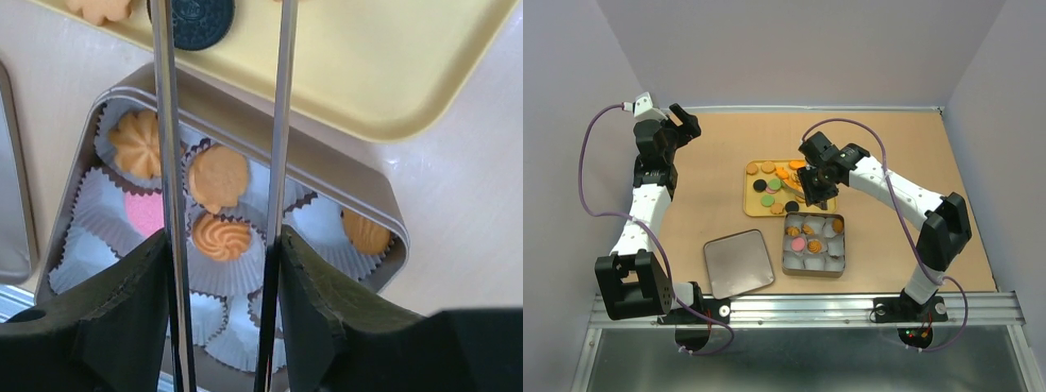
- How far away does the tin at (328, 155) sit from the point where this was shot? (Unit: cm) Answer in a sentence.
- The tin at (328, 155) has a depth from the camera of 25 centimeters.
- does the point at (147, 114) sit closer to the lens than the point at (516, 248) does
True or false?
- true
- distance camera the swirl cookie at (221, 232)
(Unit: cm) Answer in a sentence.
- From the viewpoint of this photo, the swirl cookie at (221, 232) is 28 centimeters away.
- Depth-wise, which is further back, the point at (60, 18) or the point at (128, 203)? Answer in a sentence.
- Between the point at (128, 203) and the point at (60, 18), the one that lies farther from the camera is the point at (128, 203).
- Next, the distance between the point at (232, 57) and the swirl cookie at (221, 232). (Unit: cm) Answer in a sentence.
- The point at (232, 57) and the swirl cookie at (221, 232) are 11 centimeters apart.
